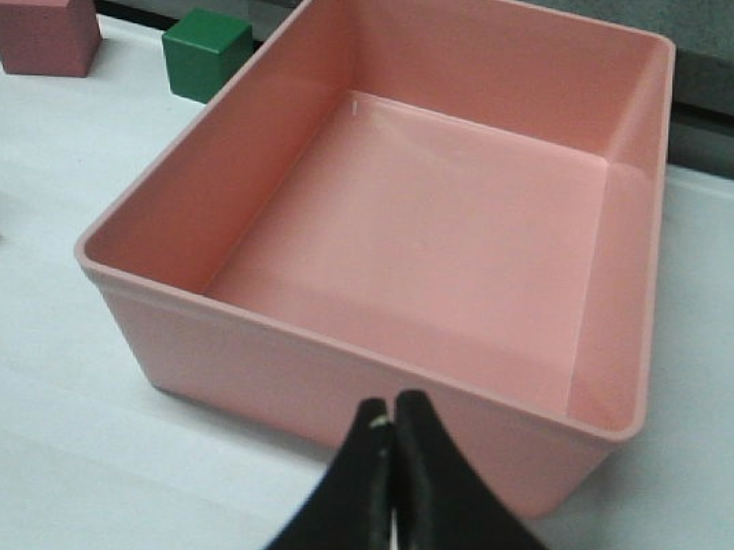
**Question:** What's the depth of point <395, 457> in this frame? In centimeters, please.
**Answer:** 9.3 cm

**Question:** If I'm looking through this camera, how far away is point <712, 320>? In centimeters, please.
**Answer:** 42.1 cm

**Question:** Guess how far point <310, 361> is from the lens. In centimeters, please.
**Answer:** 28.0 cm

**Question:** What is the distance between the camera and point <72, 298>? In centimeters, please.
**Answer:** 39.6 cm

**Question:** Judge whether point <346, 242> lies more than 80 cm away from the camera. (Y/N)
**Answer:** N

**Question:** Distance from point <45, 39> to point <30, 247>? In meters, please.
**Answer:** 0.187 m

